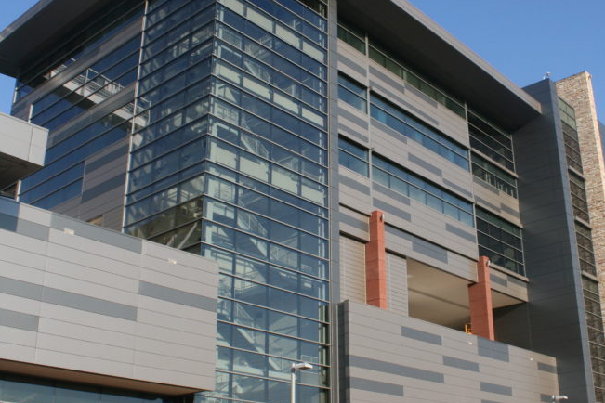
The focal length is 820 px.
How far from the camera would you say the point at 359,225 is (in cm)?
5042

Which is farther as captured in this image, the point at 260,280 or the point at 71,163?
the point at 71,163

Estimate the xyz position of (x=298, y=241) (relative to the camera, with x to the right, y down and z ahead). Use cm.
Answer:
(-19, 222, 4500)

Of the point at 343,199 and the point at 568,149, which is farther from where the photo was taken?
the point at 568,149

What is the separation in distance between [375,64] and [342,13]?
4442 mm

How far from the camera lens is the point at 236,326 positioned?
40015mm

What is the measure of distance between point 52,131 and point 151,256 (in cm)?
2215

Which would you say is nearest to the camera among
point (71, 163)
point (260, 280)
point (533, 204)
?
point (260, 280)

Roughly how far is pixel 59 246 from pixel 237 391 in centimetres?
1098

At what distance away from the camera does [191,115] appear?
43.8 metres

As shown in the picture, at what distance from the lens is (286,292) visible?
4324cm

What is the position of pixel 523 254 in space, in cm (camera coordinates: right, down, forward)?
(1812, 438, 6600)

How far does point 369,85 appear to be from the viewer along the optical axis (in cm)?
5558

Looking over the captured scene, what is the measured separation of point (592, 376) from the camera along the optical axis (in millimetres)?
60091

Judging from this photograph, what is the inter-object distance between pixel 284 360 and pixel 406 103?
79.4 feet

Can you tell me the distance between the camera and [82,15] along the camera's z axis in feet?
181

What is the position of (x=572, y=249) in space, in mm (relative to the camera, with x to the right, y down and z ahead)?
(21125, 3759, 62920)

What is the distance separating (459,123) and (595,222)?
15.8 m

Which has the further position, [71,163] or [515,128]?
[515,128]

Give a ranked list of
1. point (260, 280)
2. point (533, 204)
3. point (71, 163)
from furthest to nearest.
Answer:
point (533, 204) → point (71, 163) → point (260, 280)

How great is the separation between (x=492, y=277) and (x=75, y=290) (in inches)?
1398

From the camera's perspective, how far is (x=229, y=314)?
39940 millimetres

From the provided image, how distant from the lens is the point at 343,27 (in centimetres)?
5521
